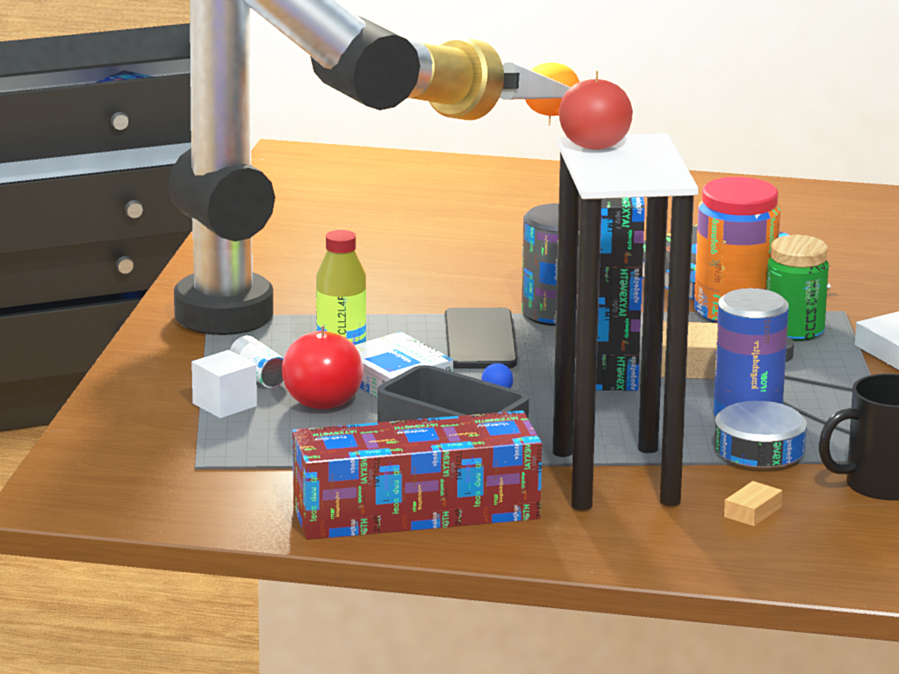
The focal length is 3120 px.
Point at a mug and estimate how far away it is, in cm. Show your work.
Location: (869, 438)
Edge pixels: (858, 379), (858, 493)
Span in the image = 493 - 379 = 114 px
Real span ~ 10.4 cm
Distance from the camera = focal length * real span / span in the image = 3120 * 10.4 / 114 = 284.6 cm
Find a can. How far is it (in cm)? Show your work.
Location: (750, 347)
Edge pixels: (748, 400), (754, 289)
Span in the image = sqrt((754 - 748)**2 + (400 - 289)**2) = 111 px
Real span ~ 10.6 cm
Distance from the camera = focal length * real span / span in the image = 3120 * 10.6 / 111 = 297.9 cm
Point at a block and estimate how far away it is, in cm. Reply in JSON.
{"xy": [752, 503], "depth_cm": 279.0}
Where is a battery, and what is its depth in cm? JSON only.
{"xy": [262, 359], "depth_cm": 303.6}
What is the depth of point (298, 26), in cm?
306.2
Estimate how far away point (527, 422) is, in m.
2.803
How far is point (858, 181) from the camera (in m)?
3.604
